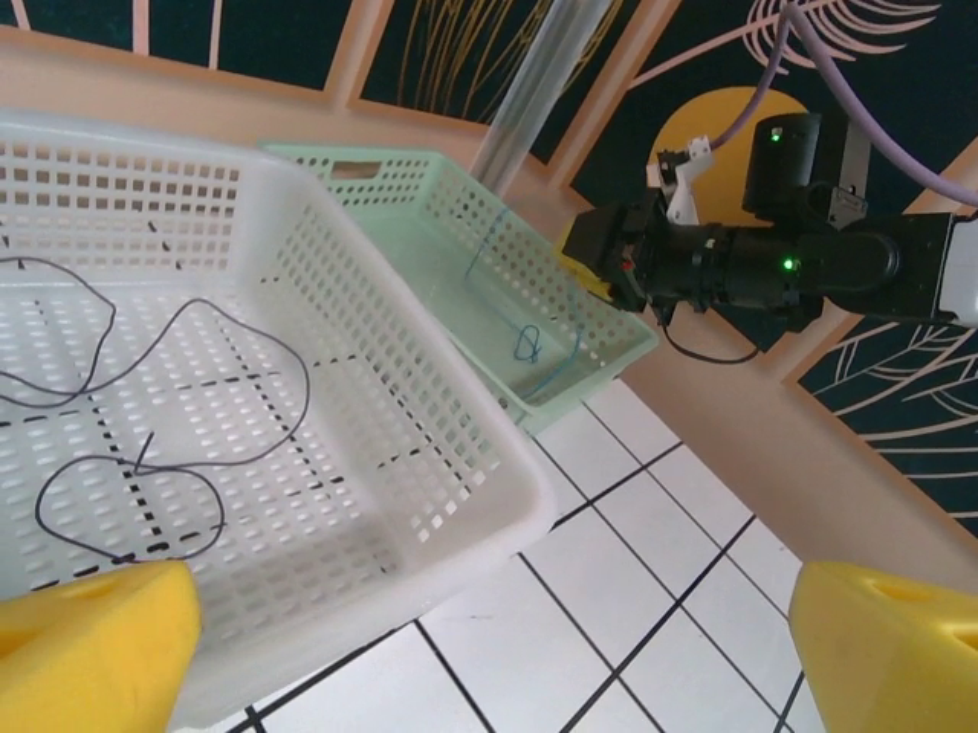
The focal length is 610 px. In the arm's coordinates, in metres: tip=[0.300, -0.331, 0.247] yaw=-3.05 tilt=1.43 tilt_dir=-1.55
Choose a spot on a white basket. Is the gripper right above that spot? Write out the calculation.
White basket: at (405, 489)
Going straight down, the gripper lands: below the image
Offset right in the image ≈ 0.046 m
Offset up in the image ≈ 0.213 m
Image right, in the arm's axes = (cos(yaw), sin(yaw)) = (cos(-3.05), sin(-3.05)) = (-0.996, -0.091)
Image up, in the arm's axes = (-sin(yaw), cos(yaw)) = (0.091, -0.996)
Move = offset right × image right + offset up × image up = 0.046 × (-0.996, -0.091) + 0.213 × (0.091, -0.996) = (-0.026, -0.216) m
Goal = tip + move = (0.300, -0.331) + (-0.026, -0.216) = (0.274, -0.547) m
Length of the move = √((-0.026)² + (-0.216)²) = 0.218 m
Lined up (within 0.02 m)? 0.218 ≥ 0.02, so no
